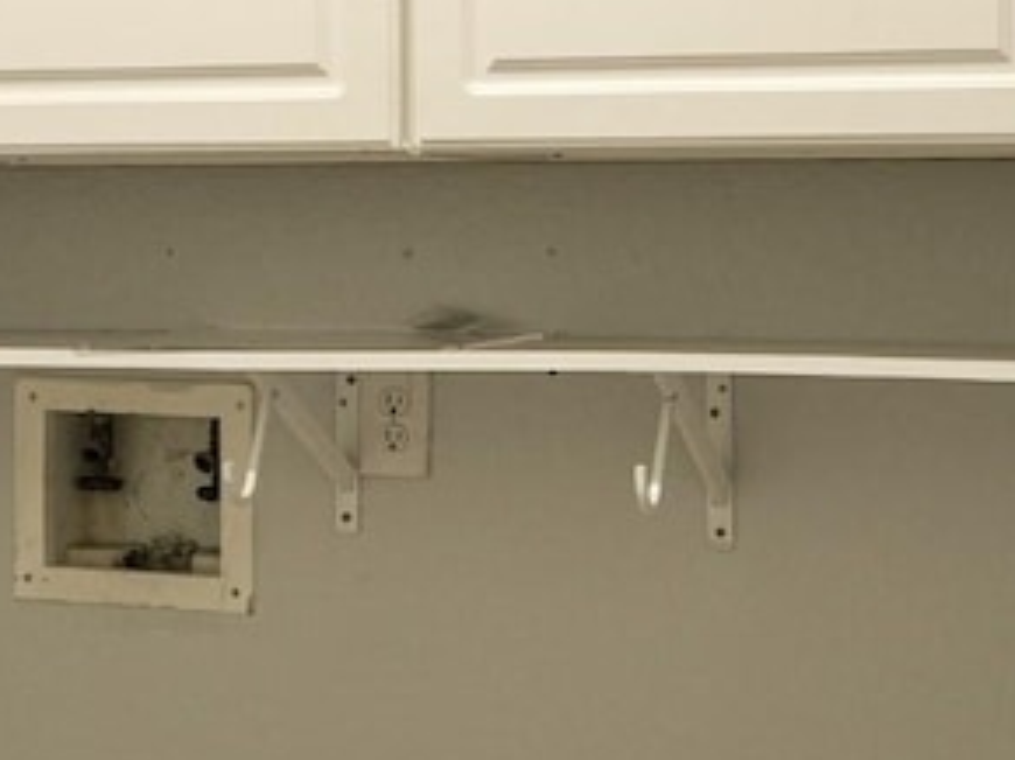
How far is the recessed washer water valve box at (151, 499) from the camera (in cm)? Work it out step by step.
Opposite edges: (13, 498), (253, 498)
Actual size ≈ 27.0 cm
Size in the image = 253 - 13 = 240 px
Focal length ≈ 2230 px
Distance = focal length × actual size / size in the image = 2230 × 27.0 / 240 = 250.9 cm
